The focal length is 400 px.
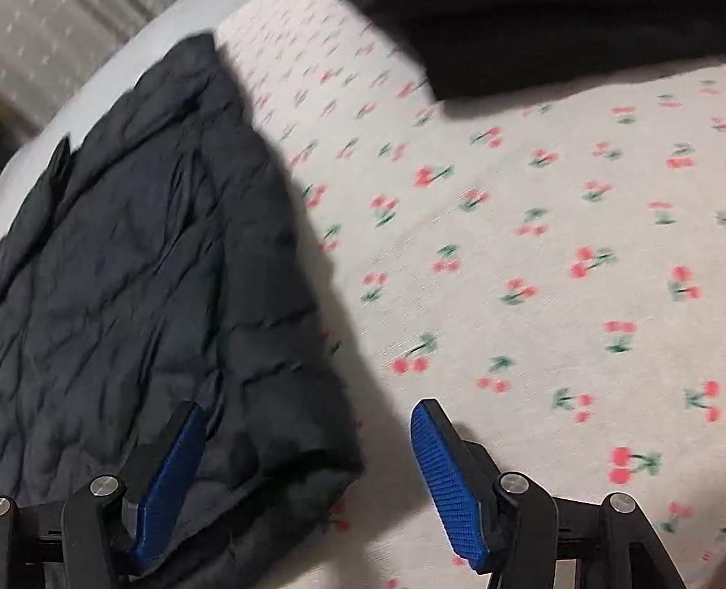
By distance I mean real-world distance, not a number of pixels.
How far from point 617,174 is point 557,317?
77 mm

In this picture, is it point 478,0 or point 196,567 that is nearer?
point 196,567

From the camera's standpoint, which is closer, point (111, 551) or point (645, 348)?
point (111, 551)

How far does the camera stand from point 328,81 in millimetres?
275

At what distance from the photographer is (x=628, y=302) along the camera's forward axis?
0.124m

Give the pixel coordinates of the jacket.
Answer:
(142,290)

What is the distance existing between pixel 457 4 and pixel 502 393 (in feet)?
0.555

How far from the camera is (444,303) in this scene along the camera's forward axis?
6.14 inches

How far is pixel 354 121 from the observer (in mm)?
235

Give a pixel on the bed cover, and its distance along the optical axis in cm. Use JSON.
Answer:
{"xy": [565, 271], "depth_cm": 14.0}

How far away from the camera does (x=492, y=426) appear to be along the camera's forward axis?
12.6cm

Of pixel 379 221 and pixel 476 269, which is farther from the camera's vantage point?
pixel 379 221

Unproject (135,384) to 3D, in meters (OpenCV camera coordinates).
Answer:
(-0.109, 0.044, 0.167)

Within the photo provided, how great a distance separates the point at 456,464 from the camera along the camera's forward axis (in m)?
0.084

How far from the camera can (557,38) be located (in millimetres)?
154

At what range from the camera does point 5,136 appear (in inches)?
64.16

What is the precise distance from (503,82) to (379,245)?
112mm

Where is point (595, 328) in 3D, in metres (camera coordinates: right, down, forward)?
(0.084, 0.011, 0.126)

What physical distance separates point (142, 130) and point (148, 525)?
378mm
